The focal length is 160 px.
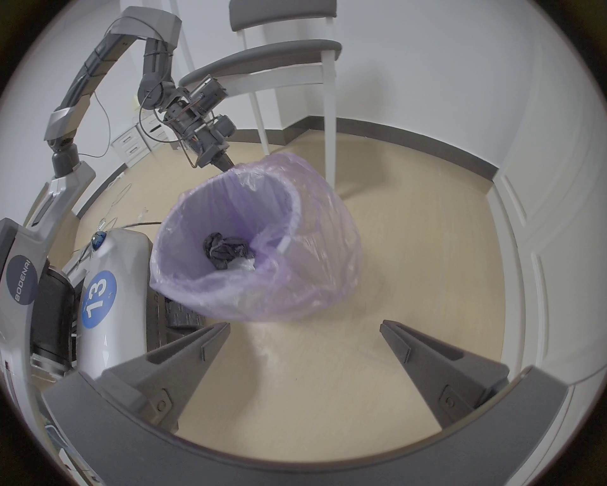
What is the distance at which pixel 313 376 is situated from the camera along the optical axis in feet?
0.897

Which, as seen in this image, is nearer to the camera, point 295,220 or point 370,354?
point 295,220

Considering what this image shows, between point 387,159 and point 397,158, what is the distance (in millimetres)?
67

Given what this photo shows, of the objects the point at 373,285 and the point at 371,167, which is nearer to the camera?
the point at 373,285

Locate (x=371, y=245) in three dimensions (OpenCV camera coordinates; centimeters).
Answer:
(18.7, 0.4, 42.8)

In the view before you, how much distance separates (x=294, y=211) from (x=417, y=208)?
505mm

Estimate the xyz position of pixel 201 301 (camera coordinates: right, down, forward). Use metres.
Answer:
(-0.100, 0.057, 0.141)

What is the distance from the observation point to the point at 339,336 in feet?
1.032

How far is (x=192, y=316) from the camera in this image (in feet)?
0.894

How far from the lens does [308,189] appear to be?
22.5 centimetres

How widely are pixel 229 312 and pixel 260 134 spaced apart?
808mm

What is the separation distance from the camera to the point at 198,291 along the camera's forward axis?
0.149 metres

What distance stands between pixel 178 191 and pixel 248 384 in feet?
2.969

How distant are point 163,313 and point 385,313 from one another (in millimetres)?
436

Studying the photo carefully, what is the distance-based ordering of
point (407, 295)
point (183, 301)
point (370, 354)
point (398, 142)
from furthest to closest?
point (398, 142) → point (407, 295) → point (370, 354) → point (183, 301)

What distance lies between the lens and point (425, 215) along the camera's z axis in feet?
1.527

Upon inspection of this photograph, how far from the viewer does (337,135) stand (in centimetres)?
85.2

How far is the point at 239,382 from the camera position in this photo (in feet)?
0.893

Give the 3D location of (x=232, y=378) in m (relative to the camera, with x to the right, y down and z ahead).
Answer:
(-0.154, 0.291, 0.277)

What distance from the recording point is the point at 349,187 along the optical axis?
57.0 cm

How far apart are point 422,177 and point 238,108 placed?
1041mm

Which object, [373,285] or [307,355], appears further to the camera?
[373,285]

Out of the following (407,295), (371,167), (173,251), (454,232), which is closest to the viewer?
(173,251)
